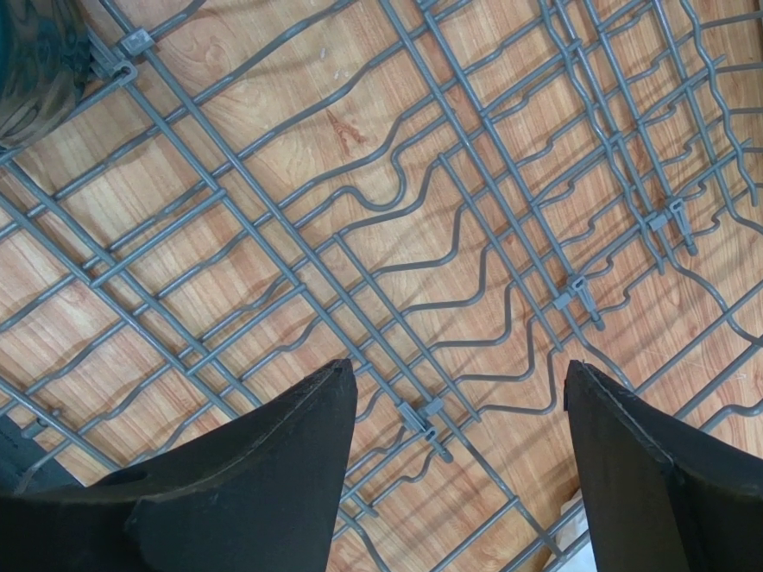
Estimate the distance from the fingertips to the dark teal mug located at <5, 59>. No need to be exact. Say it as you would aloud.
One hundred fifty millimetres
